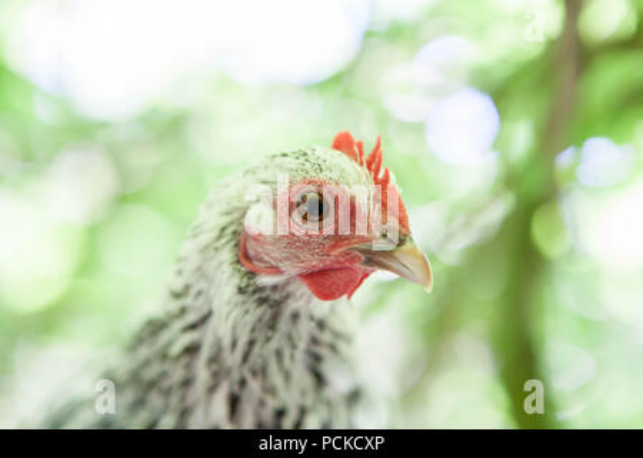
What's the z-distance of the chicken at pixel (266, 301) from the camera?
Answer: Approximately 0.311 m
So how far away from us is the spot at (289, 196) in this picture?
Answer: Approximately 0.296 m
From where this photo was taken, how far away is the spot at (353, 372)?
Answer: Approximately 0.344 m
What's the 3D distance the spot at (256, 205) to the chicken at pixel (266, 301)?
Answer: Approximately 0.034 m
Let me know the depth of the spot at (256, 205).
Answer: Approximately 0.302 m
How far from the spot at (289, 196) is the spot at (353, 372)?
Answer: Approximately 0.084 m
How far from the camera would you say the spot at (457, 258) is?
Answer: Approximately 0.416 m
